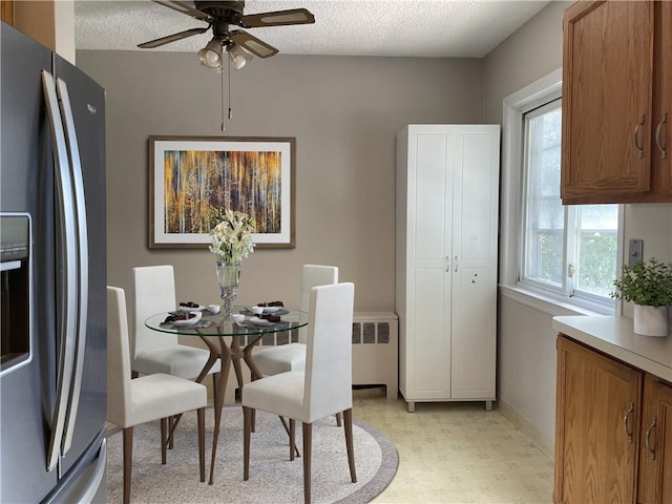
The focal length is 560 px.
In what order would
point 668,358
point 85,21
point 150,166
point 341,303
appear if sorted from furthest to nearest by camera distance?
1. point 150,166
2. point 85,21
3. point 341,303
4. point 668,358

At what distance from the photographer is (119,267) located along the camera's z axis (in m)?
4.39

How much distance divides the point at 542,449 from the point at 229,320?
202cm

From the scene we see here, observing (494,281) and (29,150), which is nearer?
(29,150)

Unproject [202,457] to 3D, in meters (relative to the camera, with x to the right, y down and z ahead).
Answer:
(-0.70, 1.07, 2.93)

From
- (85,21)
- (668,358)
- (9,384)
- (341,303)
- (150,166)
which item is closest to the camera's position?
(9,384)

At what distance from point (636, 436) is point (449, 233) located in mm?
2446

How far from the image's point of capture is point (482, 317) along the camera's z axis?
405 centimetres

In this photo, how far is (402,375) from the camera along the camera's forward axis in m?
4.21

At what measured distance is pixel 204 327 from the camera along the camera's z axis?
3045 millimetres

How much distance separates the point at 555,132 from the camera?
345 centimetres

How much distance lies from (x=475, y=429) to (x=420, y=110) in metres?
2.46

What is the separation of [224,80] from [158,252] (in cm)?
144

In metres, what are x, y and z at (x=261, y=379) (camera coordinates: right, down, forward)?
(-0.40, 0.69, 3.05)

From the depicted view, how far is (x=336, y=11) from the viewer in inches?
136

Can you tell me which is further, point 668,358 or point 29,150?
point 668,358

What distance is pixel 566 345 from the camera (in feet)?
6.98

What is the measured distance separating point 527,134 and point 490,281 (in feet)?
3.46

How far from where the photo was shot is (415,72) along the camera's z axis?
4496mm

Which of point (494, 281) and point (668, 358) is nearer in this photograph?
point (668, 358)

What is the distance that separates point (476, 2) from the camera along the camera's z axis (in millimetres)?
3291

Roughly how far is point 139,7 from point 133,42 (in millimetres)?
761

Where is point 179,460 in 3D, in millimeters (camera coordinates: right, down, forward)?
(-900, 1195, 3217)
